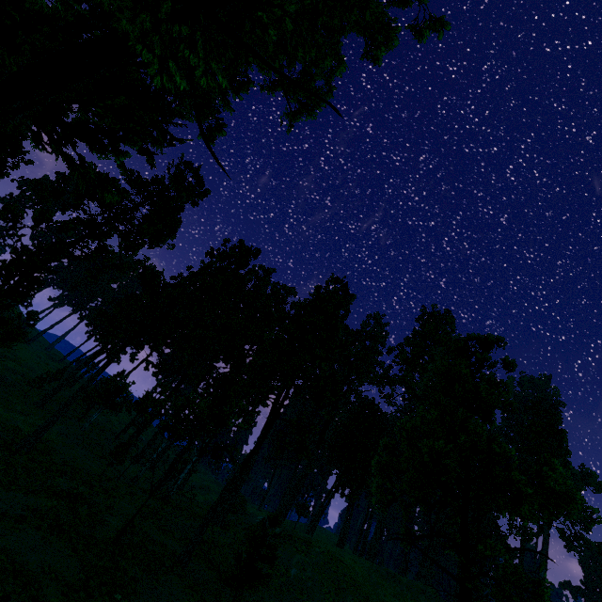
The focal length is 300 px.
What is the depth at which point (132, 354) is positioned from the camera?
215 ft

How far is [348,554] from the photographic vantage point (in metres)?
33.2

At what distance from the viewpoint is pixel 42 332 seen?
68.0 m

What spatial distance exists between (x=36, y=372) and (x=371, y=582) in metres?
57.8

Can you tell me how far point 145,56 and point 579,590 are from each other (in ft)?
409

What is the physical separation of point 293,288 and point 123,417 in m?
53.8

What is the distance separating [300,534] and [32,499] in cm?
2638

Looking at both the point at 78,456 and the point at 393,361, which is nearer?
the point at 78,456

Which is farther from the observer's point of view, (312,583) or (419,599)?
(419,599)

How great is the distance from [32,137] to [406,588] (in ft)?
171

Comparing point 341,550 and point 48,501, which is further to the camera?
point 341,550

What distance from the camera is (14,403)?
34.8 metres

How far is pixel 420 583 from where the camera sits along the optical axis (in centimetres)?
3319

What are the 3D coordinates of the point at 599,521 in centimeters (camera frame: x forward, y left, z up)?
(1202, -1193, -881)

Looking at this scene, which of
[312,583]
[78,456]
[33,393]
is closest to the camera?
[312,583]

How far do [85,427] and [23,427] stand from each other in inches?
386

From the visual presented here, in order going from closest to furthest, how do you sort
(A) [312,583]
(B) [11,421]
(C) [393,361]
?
(A) [312,583] < (B) [11,421] < (C) [393,361]

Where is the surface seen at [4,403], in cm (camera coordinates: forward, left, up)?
(3325, 3278, -1127)

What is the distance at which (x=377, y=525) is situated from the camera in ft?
127

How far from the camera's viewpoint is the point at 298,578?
2488cm

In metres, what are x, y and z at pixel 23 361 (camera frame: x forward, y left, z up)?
(50.16, 46.16, -10.11)

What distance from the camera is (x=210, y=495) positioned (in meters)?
57.5

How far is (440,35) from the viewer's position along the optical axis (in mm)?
17672
